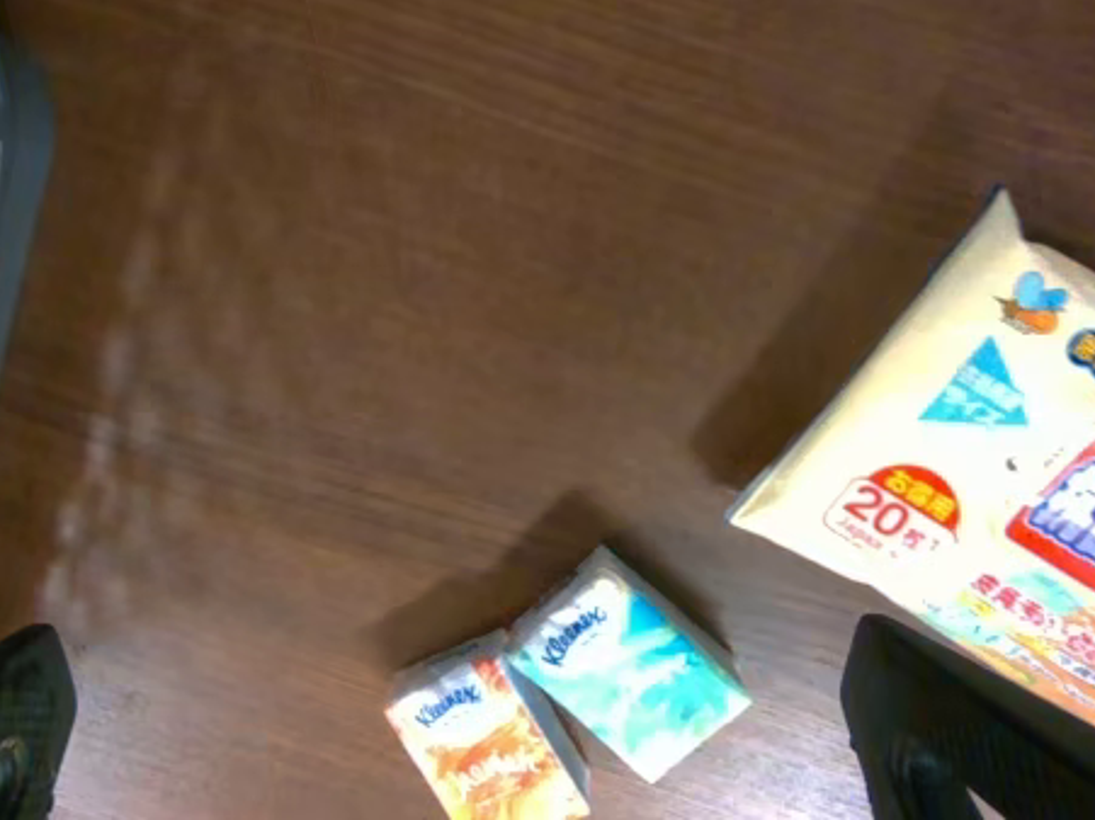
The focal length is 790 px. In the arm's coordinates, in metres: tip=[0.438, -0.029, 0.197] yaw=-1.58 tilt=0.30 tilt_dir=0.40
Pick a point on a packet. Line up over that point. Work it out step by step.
Packet: pixel (1003, 481)
Going straight down, the gripper lands at: (528, 379)
Error right in the picture ~ 0.155 m
Error up in the picture ~ -0.024 m
Picture right, in the arm's axes = (cos(yaw), sin(yaw)) = (cos(-1.58), sin(-1.58)) = (-0.009, -1.000)
Picture up, in the arm's axes = (-sin(yaw), cos(yaw)) = (1.000, -0.009)
Move = error right * picture right + error up * picture up = 0.155 * (-0.009, -1.000) + (-0.024) * (1.000, -0.009) = (-0.025, -0.155) m
New position = tip + move = (0.438, -0.029) + (-0.025, -0.155) = (0.413, -0.184) m
Length of the move = sqrt((-0.025)**2 + (-0.155)**2) = 0.157 m
Lined up to begin with (within 0.02 m)? 0.157 >= 0.02, so no
